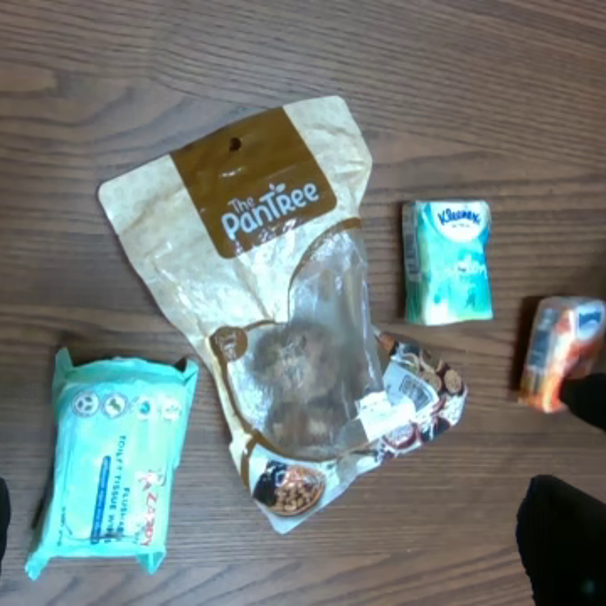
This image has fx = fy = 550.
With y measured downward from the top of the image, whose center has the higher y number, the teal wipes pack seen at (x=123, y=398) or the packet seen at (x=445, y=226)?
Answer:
the teal wipes pack
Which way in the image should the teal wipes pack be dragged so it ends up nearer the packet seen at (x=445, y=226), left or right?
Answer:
right
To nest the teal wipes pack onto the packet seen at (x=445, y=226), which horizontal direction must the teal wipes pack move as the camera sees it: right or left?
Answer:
right
